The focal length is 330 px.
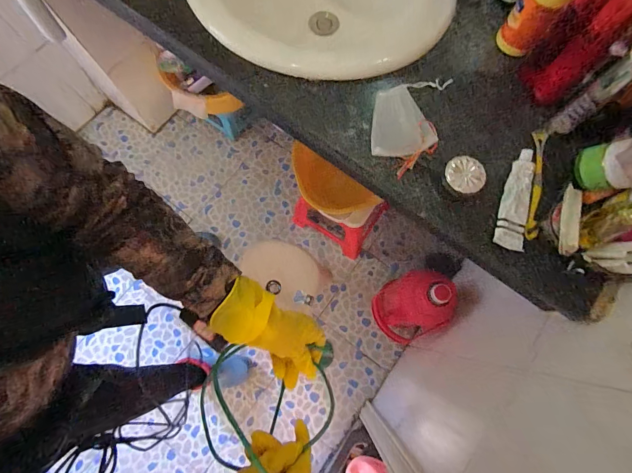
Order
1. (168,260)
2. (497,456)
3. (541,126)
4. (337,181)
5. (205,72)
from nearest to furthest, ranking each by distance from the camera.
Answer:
(168,260) → (497,456) → (541,126) → (205,72) → (337,181)

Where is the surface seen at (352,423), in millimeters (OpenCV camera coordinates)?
(113, 583, 1022)

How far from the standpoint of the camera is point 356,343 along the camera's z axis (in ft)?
3.608

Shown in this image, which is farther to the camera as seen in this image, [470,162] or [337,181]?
[337,181]

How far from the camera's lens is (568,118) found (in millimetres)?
460

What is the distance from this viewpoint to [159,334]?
3.645 ft

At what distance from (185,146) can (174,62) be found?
0.316m

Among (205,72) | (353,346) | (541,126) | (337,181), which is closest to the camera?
(541,126)

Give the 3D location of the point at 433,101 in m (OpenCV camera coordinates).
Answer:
(0.187, -0.214, 0.521)

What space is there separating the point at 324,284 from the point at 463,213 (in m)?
0.736

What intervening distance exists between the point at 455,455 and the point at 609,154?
18.90 inches

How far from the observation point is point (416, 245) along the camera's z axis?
3.898 feet

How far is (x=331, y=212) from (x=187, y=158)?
72.3cm

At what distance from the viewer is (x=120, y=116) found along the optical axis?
1.327 m

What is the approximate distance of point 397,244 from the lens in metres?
1.186

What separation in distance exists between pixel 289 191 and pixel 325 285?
0.375 m

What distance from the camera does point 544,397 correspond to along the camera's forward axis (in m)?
0.459

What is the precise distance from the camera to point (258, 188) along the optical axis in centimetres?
124.7

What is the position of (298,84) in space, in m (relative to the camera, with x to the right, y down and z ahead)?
(-0.029, -0.244, 0.526)

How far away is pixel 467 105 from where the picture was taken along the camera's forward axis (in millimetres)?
528

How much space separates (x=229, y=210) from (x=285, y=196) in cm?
21.7

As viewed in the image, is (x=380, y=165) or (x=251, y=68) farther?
(x=251, y=68)

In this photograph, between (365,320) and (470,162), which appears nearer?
(470,162)
